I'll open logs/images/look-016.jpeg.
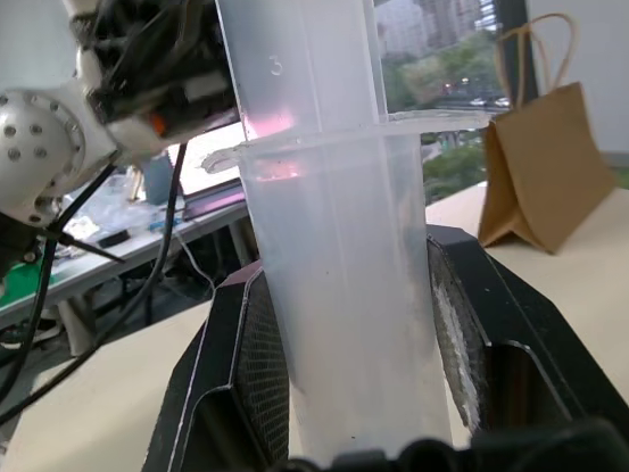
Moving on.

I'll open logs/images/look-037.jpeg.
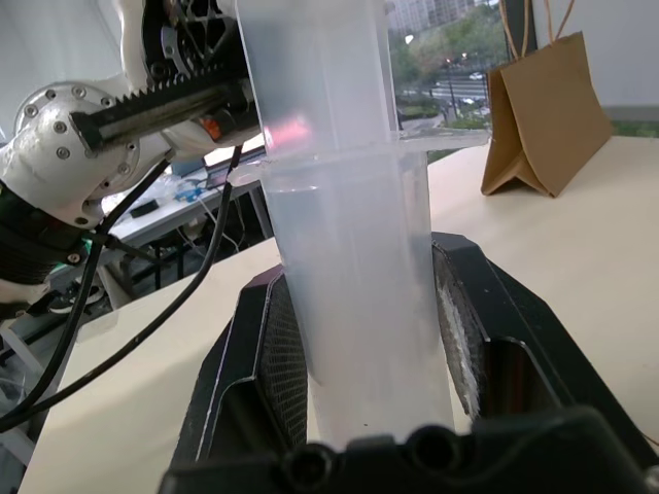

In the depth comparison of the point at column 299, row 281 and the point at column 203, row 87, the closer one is the point at column 299, row 281.
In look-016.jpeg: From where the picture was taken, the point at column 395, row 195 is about 8 centimeters away.
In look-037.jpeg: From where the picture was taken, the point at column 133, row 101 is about 11 centimeters away.
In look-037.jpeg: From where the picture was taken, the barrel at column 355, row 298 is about 8 centimeters away.
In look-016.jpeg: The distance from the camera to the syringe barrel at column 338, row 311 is 8 centimeters.
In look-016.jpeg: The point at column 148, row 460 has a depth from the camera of 6 centimeters.
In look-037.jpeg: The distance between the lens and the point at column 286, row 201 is 8 centimeters.
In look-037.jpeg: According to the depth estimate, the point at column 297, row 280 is 9 centimeters from the camera.
